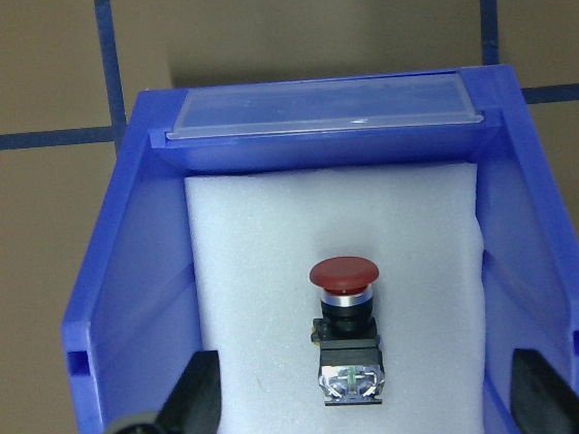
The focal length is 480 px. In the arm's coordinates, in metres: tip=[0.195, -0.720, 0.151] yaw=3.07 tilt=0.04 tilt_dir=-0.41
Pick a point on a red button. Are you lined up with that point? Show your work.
Red button: pixel (338, 274)
Going straight down, the gripper lands at: (364, 277)
Error right in the image ≈ -0.014 m
Error up in the image ≈ 0.001 m
Image right, in the arm's axes = (cos(yaw), sin(yaw)) = (cos(3.07), sin(3.07)) = (-0.997, 0.072)
Image up, in the arm's axes = (-sin(yaw), cos(yaw)) = (-0.072, -0.997)
Move = error right × image right + error up × image up = -0.014 × (-0.997, 0.072) + 0.001 × (-0.072, -0.997) = (0.014, -0.002) m
Goal = tip + move = (0.195, -0.720) + (0.014, -0.002) = (0.209, -0.722) m
Length of the move = √(0.014² + (-0.002)²) = 0.014 m
Lined up (within 0.02 m)? 0.014 < 0.02, so yes
